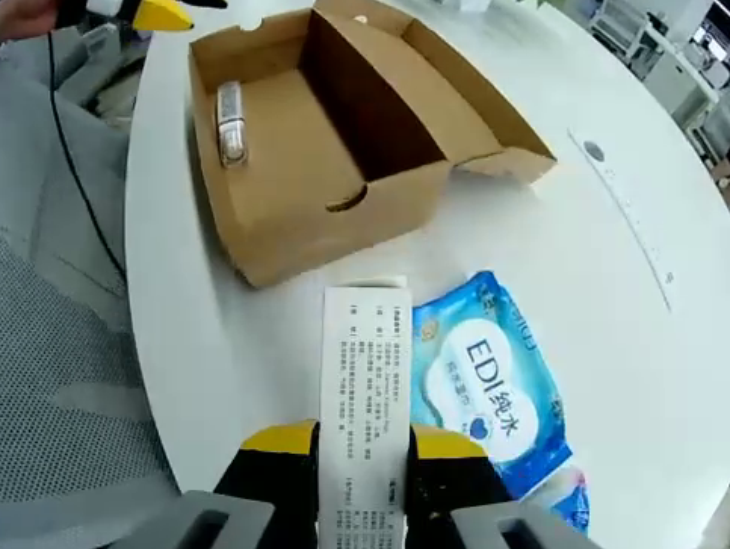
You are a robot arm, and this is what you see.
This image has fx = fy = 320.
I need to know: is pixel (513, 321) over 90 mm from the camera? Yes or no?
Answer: yes
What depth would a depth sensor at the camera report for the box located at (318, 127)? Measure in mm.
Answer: 313 mm
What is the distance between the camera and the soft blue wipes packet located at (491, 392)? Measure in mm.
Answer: 203 mm
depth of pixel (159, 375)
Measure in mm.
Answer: 216 mm
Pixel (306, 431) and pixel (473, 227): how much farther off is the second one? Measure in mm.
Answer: 198 mm
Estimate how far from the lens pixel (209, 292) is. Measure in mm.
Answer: 246 mm
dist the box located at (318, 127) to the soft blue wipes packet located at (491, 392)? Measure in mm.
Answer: 298 mm
